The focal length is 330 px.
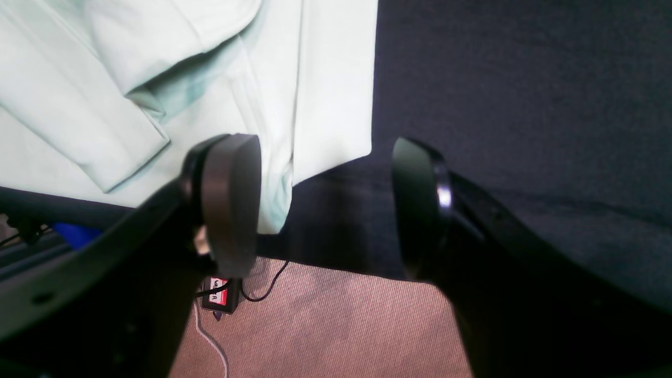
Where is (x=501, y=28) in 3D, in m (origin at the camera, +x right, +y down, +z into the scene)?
(0.087, -0.085, 0.175)

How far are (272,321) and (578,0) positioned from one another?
0.986 meters

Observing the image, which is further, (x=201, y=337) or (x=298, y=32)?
(x=201, y=337)

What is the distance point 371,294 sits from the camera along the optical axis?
3.152 feet

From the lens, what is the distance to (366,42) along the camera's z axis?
176 mm

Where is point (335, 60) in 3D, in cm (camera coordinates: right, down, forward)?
(-0.1, -7.0, 17.7)

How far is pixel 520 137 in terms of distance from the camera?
18.5 centimetres

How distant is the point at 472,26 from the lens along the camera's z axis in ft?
0.574

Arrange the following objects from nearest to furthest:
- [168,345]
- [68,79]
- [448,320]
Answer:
[168,345] < [68,79] < [448,320]

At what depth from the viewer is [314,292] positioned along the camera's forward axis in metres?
0.955

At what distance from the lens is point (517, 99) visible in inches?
7.15

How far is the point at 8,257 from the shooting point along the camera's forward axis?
0.702 ft

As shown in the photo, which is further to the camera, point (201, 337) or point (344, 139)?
point (201, 337)

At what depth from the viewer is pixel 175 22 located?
0.473 ft

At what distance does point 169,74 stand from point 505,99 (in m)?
0.181

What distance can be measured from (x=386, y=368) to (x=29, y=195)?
101.4 centimetres

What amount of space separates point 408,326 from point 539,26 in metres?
0.939

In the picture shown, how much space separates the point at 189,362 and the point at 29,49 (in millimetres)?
1074

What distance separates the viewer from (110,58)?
0.476 feet

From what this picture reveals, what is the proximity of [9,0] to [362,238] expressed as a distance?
22.3cm

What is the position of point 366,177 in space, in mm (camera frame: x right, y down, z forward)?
(17, -7, 190)

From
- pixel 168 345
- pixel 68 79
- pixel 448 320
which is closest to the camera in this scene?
pixel 168 345

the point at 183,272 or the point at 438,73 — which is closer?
the point at 183,272
